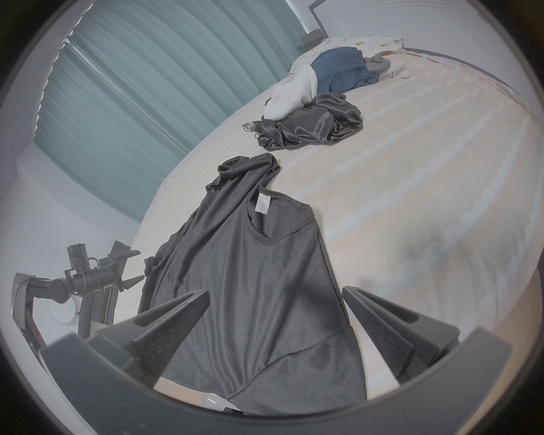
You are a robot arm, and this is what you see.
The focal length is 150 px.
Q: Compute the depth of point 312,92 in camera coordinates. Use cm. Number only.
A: 25.8
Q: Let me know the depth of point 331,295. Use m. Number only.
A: 0.120
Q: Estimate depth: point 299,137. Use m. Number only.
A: 0.250
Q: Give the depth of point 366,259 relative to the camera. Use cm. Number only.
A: 12.3
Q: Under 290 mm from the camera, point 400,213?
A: Yes
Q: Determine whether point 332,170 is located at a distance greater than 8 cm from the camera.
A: Yes
